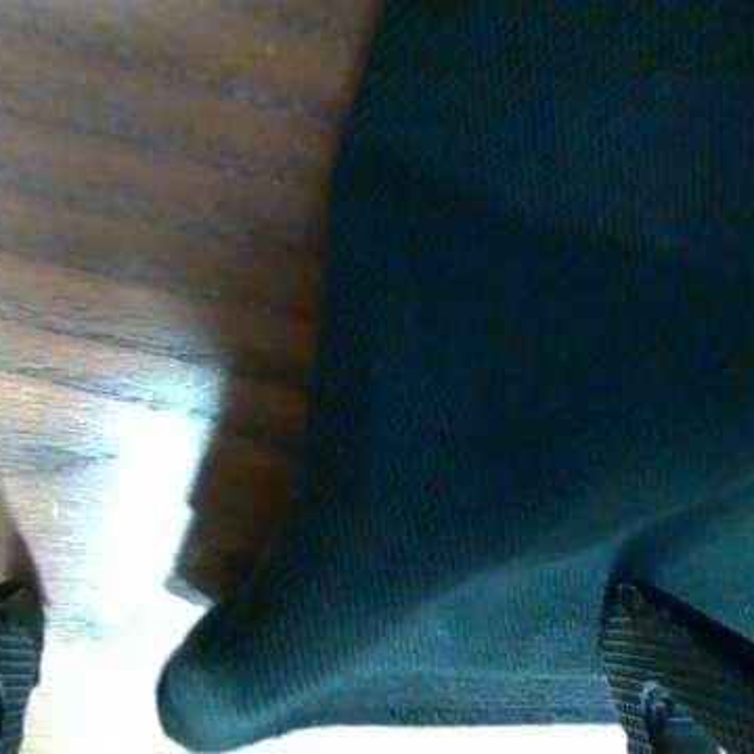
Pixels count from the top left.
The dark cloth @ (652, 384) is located 5.4 centimetres from the end effector's fingertips.
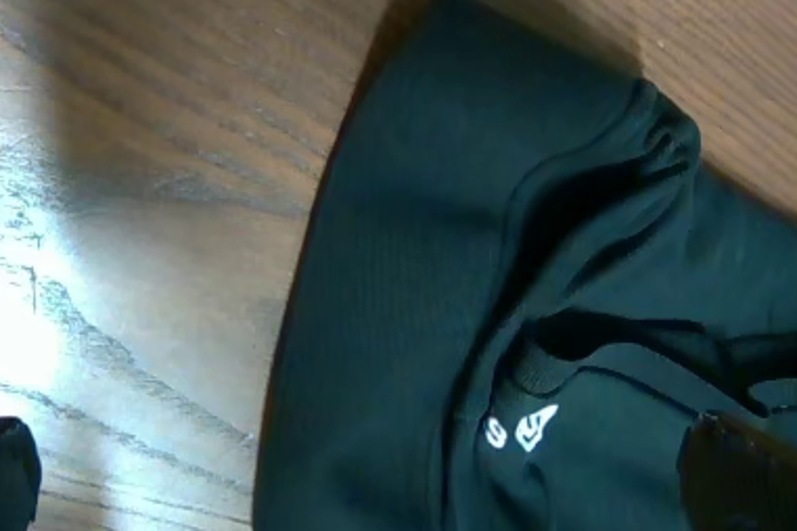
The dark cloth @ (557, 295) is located 13.1 centimetres from the end effector's fingertips.
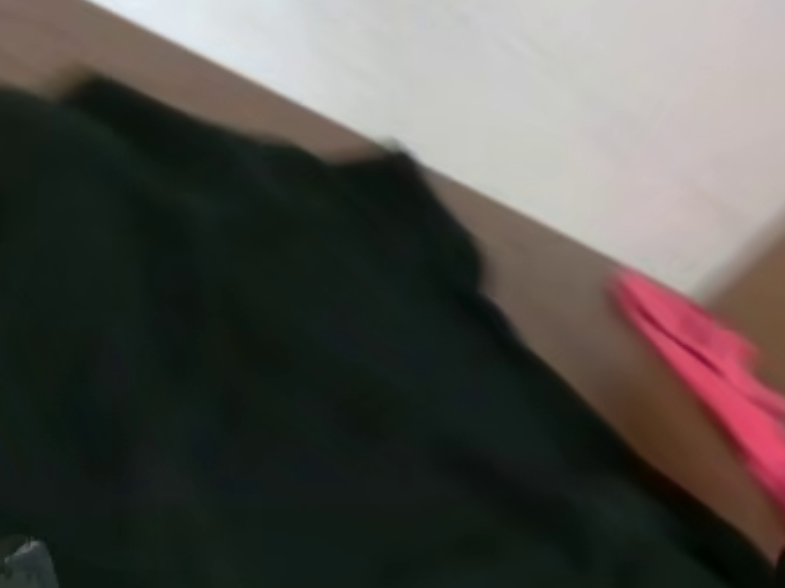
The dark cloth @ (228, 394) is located 26.3 centimetres from the end effector's fingertips.
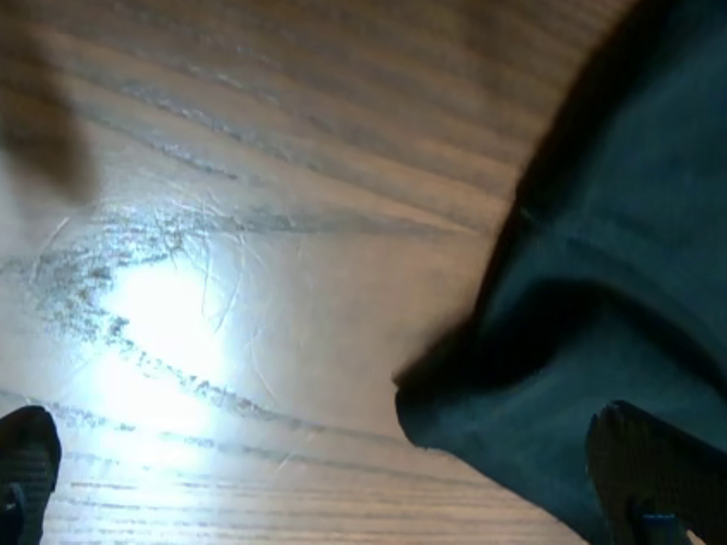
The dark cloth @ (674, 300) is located 14.8 centimetres from the end effector's fingertips.
